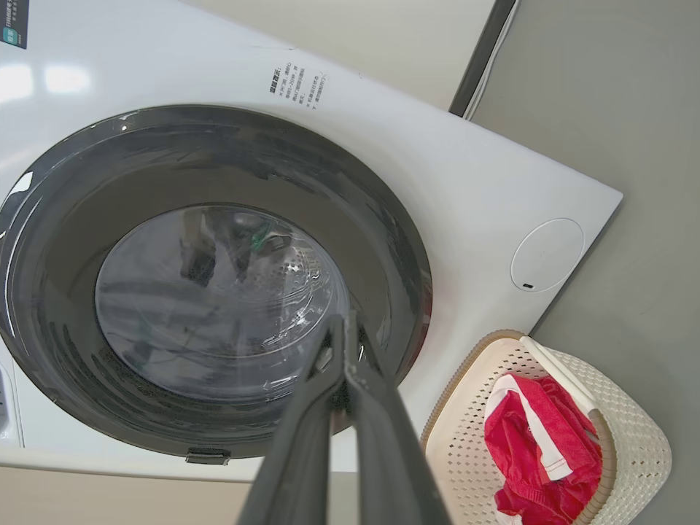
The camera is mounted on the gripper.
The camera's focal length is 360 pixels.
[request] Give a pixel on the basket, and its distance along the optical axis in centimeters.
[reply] [640, 437], 35 cm
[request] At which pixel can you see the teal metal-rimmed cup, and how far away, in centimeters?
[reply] I don't see any teal metal-rimmed cup in this image.
